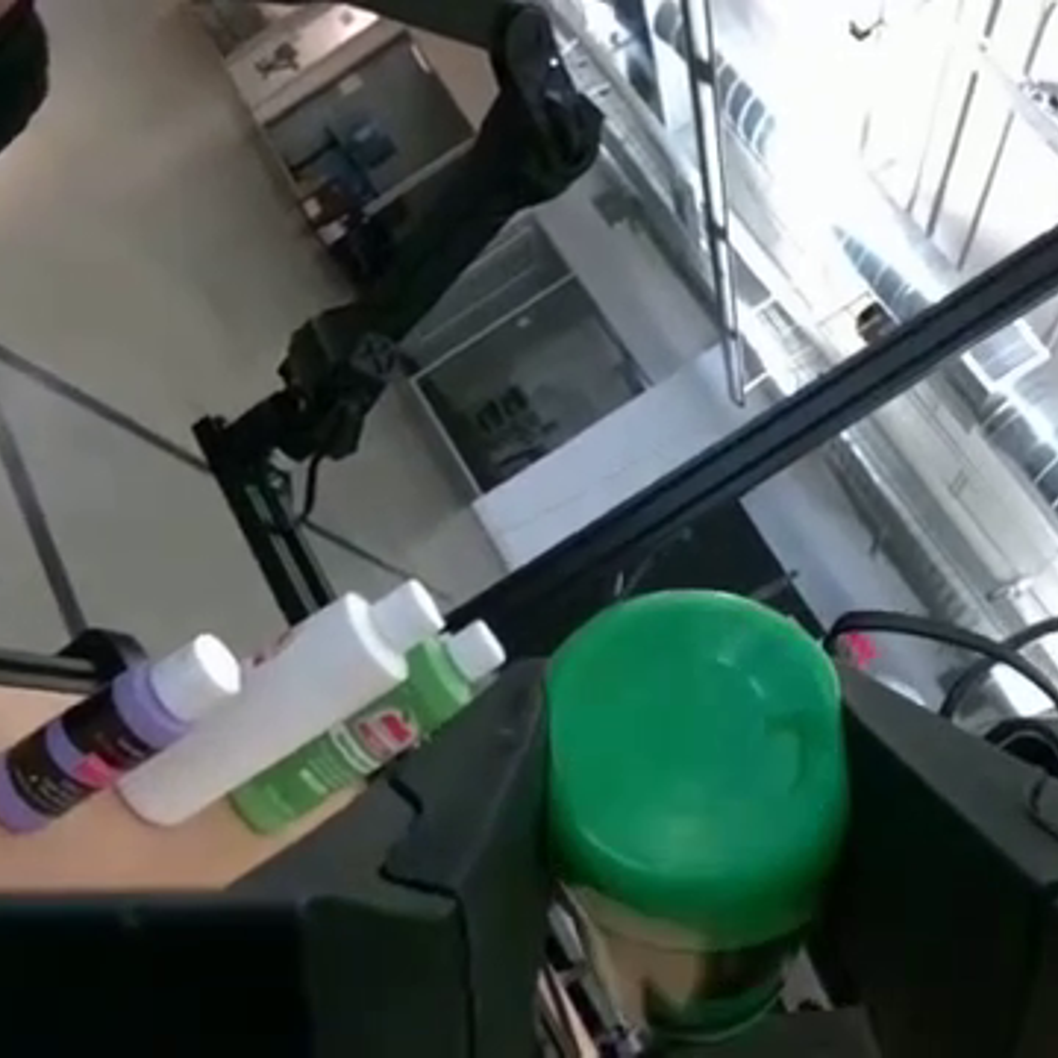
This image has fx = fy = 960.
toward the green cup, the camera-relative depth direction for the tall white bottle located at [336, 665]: closer
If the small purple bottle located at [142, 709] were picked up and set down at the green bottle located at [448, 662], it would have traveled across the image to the right.
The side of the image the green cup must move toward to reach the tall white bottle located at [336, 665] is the left.
